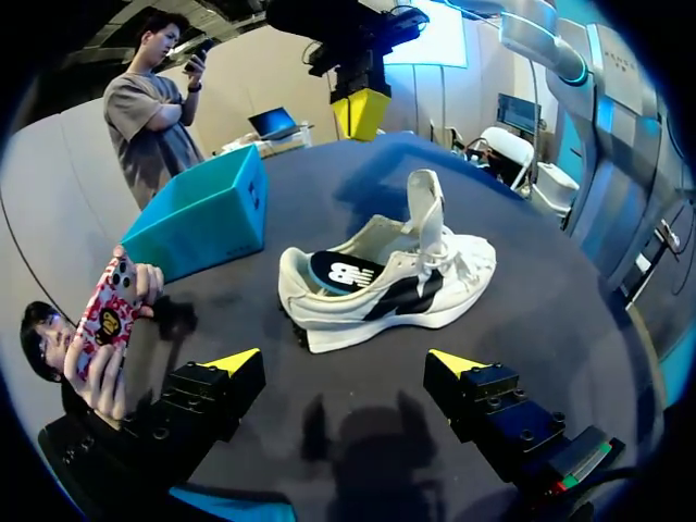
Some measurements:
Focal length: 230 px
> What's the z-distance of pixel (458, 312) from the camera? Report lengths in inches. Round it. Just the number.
10
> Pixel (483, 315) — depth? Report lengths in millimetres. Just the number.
264
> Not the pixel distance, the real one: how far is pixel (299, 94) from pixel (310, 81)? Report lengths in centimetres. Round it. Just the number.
17
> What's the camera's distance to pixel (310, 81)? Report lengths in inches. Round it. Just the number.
65
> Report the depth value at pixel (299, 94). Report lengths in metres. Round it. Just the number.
1.74
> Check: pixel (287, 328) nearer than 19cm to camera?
No
